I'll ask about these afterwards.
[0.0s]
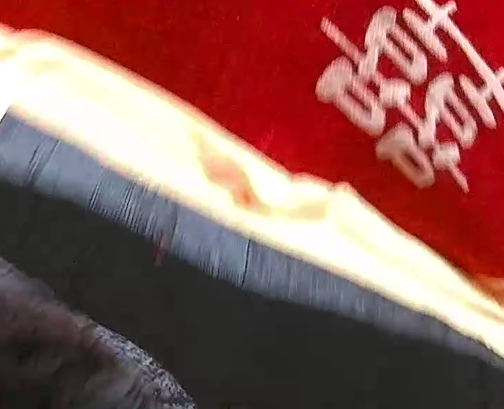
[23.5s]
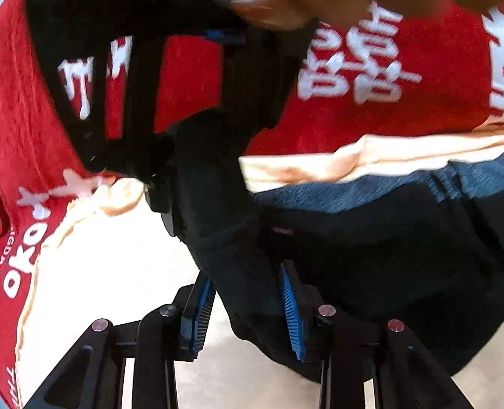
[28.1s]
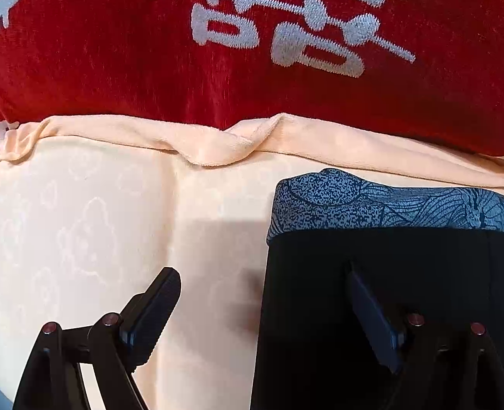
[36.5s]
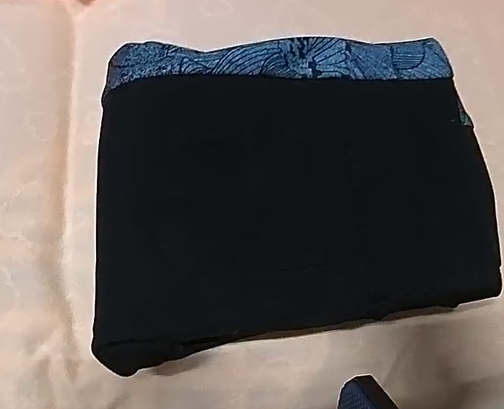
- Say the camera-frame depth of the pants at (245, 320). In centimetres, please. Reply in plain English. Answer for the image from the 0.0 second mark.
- 27.8 cm, roughly.
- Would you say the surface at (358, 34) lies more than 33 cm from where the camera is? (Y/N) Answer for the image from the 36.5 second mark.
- Y
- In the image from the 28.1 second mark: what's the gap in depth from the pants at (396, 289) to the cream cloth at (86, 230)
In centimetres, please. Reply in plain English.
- 8.8 cm, approximately.
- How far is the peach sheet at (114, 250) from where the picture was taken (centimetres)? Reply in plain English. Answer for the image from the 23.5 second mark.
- I'd estimate 25.7 cm.
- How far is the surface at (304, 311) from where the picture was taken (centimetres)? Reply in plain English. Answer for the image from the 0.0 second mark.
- It's 31.1 cm away.
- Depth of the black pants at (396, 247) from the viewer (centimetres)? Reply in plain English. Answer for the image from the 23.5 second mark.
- About 17.1 cm from the camera.
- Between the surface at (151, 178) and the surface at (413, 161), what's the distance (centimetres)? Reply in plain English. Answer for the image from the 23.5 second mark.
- That's roughly 32.0 cm.
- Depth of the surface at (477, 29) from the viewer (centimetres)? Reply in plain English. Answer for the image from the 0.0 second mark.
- The depth is 26.7 cm.
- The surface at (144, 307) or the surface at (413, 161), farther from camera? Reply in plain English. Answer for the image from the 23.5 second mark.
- Looks like the surface at (413, 161).
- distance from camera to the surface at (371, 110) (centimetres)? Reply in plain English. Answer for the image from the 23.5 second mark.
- 25.1 cm from the camera.
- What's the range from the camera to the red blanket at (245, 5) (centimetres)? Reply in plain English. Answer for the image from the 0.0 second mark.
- The depth is 26.5 cm.
